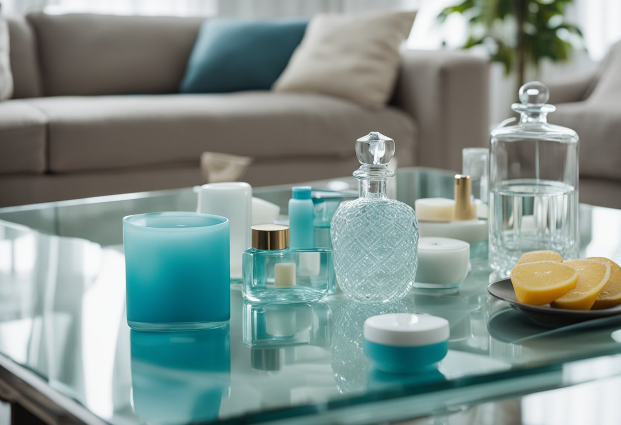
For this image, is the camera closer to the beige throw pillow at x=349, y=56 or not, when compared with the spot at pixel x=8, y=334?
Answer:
no
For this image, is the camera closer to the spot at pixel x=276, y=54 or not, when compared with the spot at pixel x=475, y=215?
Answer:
no
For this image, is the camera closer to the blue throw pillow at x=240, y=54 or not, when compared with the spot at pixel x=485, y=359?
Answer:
no
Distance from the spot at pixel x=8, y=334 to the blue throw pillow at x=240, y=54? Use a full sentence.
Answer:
A string stretched from the blue throw pillow at x=240, y=54 to the spot at pixel x=8, y=334 would measure 2.15 m.
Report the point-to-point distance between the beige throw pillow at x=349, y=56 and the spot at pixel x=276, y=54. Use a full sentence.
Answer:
The actual distance between the beige throw pillow at x=349, y=56 and the spot at pixel x=276, y=54 is close to 0.28 m.
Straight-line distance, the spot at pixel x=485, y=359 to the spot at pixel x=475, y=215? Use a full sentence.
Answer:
A string stretched from the spot at pixel x=485, y=359 to the spot at pixel x=475, y=215 would measure 0.42 m.
